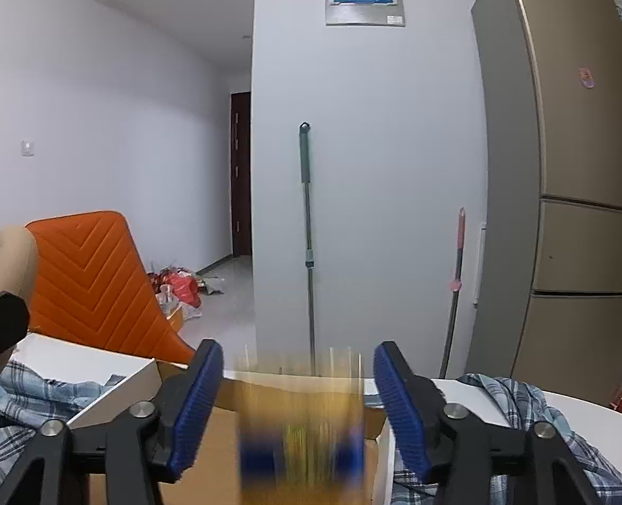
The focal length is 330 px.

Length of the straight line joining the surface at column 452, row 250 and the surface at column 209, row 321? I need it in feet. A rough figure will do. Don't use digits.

Six feet

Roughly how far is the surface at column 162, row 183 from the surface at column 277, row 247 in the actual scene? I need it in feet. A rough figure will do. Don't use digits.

Six feet

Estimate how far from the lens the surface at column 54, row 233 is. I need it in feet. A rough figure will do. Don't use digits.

Two feet

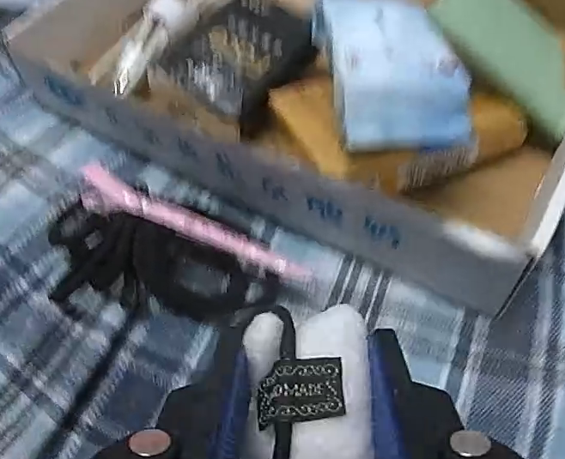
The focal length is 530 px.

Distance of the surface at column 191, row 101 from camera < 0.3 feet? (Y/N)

N

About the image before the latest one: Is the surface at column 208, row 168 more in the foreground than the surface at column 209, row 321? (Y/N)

N

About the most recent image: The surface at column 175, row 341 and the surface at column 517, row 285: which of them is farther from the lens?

The surface at column 175, row 341

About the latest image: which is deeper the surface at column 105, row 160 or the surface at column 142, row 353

The surface at column 105, row 160

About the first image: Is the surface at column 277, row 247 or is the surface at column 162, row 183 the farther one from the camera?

The surface at column 162, row 183

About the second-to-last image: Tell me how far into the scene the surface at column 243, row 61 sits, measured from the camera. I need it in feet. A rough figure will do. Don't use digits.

Eleven feet

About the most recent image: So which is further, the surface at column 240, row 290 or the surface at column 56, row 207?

The surface at column 56, row 207

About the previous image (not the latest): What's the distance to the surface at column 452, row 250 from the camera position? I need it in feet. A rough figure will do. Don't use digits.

Four feet

